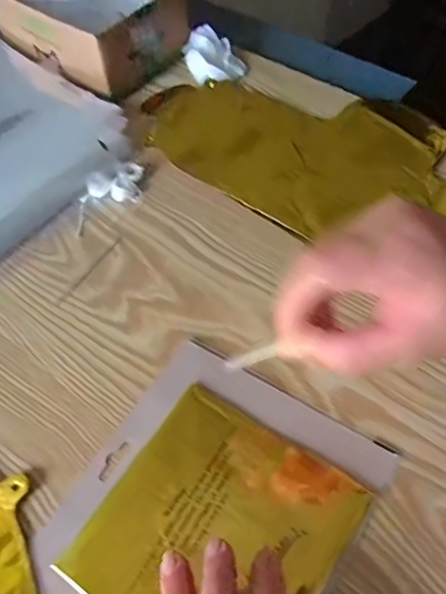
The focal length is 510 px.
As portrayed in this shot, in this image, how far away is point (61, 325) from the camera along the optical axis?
390 millimetres

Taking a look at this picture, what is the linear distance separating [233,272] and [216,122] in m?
0.18

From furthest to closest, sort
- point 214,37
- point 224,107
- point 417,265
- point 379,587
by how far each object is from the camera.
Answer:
point 214,37
point 224,107
point 379,587
point 417,265

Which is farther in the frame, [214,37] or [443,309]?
[214,37]

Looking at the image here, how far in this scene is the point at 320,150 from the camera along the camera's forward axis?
461mm

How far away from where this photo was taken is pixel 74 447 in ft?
1.09

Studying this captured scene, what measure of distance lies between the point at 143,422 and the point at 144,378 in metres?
0.03

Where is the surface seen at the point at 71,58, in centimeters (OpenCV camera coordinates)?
(-15.4, -24.2, 53.6)

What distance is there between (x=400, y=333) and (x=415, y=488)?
142 millimetres

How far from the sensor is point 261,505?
0.30m

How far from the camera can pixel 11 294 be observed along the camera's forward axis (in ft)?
1.35

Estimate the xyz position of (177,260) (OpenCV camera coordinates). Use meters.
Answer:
(-0.038, -0.029, 0.421)

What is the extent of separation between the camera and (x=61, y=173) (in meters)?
0.47

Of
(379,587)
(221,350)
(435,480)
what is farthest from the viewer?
(221,350)

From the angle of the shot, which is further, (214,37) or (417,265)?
(214,37)

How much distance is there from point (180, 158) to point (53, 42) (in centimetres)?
19.2

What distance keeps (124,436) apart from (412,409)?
0.628ft

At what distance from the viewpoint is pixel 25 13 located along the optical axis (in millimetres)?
530

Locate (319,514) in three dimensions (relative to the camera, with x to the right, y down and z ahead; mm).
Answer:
(58, 130, 295)

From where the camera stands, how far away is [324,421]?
32.7 centimetres

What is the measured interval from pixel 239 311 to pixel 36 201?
0.21 metres

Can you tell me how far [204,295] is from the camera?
398 mm

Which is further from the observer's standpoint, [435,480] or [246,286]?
[246,286]
